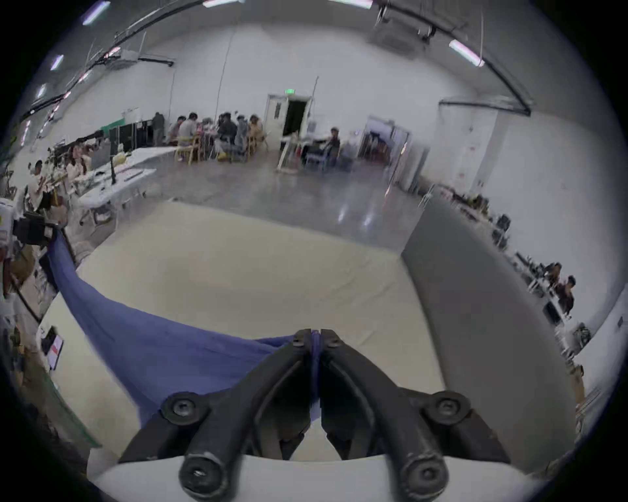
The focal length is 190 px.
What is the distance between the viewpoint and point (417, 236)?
3.589 ft

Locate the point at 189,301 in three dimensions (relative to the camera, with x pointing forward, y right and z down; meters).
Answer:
(0.637, -0.513, 0.207)

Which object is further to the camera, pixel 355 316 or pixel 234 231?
pixel 234 231

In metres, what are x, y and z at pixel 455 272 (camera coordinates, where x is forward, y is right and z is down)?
(0.706, 0.661, 0.100)

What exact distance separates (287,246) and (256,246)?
0.176 metres

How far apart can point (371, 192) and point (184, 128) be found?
4.826 m

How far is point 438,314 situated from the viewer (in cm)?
74.9

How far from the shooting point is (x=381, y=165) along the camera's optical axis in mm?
6712

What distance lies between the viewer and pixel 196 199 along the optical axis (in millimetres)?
2305

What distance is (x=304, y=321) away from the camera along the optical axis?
2.347ft

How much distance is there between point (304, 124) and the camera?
214.55 inches

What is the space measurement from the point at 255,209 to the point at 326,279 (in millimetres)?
1840

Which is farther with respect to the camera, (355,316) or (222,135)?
(222,135)

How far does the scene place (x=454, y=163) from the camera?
5646 millimetres

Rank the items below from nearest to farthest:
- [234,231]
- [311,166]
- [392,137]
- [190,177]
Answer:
[234,231] → [190,177] → [311,166] → [392,137]

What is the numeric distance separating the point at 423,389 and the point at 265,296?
786 millimetres

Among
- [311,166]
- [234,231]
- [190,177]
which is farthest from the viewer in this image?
[311,166]

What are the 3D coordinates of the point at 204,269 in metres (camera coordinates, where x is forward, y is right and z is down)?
(0.787, -0.520, 0.089)

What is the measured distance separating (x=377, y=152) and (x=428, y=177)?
7.646 feet

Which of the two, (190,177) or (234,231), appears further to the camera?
(190,177)

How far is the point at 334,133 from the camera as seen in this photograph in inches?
166.80

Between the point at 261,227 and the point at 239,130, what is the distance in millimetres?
3841

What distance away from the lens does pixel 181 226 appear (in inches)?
38.47
